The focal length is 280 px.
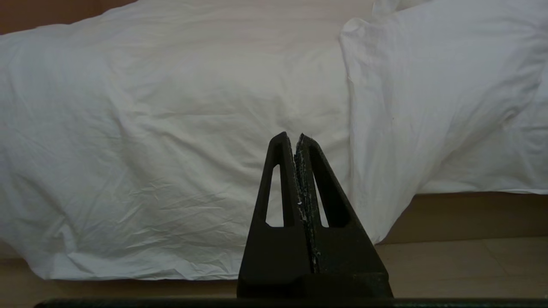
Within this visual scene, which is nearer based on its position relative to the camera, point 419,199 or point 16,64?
point 16,64

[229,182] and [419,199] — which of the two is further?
[419,199]

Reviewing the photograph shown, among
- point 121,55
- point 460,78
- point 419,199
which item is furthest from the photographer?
point 419,199

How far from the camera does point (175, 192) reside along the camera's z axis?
0.538 meters

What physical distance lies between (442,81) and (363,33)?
0.206m

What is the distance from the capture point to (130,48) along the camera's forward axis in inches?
25.12

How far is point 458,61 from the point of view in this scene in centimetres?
49.4

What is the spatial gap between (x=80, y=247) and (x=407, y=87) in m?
0.706

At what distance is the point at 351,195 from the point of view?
496 millimetres

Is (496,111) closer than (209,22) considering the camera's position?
Yes

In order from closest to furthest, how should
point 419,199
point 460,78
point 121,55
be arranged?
point 460,78, point 121,55, point 419,199

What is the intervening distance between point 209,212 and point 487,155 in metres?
0.603

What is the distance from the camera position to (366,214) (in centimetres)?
49.4

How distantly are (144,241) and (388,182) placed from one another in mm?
500

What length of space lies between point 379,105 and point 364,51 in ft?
0.438

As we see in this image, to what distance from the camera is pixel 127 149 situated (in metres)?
0.517

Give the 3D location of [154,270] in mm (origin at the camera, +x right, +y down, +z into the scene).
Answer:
(-254, 248, 591)

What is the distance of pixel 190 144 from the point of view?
527 millimetres

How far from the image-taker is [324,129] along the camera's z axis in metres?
0.520

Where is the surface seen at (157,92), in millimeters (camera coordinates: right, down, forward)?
(-220, -120, 525)

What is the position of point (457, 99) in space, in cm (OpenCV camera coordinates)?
(32.3, -9.8, 47.7)

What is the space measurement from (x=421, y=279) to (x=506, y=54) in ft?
2.092

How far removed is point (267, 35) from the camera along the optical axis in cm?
71.3
